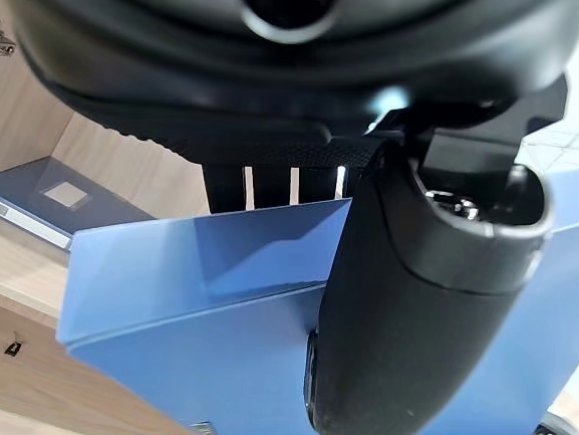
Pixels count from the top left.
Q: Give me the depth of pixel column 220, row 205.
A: about 4.9 inches
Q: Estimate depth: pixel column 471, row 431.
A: about 7.9 inches
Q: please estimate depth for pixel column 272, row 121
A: about 2.4 inches
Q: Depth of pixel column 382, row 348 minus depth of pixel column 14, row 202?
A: about -15.2 inches
